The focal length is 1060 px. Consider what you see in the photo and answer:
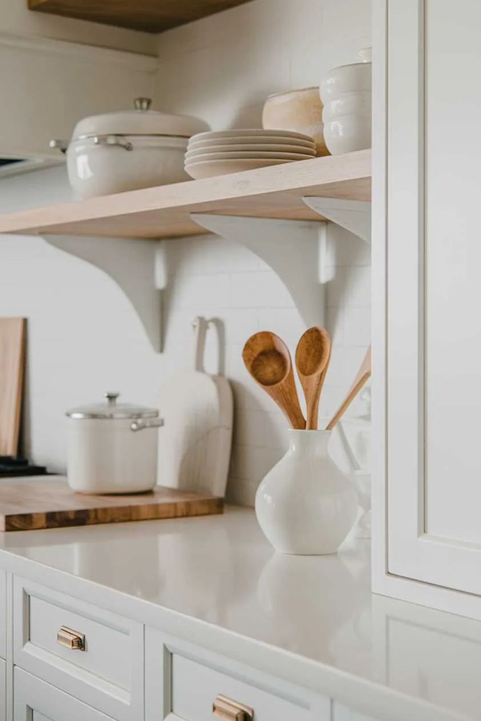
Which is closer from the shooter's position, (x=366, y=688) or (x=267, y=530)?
(x=366, y=688)

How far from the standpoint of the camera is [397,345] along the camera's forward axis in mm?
1409

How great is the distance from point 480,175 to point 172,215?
89 centimetres

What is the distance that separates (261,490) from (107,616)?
36 cm

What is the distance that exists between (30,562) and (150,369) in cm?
97

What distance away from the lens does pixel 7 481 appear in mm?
2616

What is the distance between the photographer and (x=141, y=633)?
4.86 feet

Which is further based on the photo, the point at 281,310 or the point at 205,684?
the point at 281,310

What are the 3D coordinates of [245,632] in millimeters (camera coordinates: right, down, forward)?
(6, 330, 1289)

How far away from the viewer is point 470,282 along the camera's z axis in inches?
51.7

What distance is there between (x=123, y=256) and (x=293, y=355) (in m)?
0.59

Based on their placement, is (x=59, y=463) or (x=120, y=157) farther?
(x=59, y=463)

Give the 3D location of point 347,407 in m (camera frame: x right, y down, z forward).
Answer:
(0.20, 0.09, 1.93)

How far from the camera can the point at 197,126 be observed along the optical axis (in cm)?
226

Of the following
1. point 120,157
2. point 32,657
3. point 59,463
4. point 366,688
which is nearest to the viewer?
point 366,688

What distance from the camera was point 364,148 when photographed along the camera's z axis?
63.0 inches

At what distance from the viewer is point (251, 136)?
1799mm

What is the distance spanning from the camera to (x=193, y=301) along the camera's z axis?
97.8 inches

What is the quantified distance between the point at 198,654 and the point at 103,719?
0.91ft

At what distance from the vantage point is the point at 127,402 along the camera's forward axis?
2.72m

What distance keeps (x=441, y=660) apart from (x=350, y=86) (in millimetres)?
862

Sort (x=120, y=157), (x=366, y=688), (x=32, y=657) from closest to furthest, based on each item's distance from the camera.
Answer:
(x=366, y=688) < (x=32, y=657) < (x=120, y=157)

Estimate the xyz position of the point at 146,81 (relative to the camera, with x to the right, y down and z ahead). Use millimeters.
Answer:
(-237, -702, 2644)
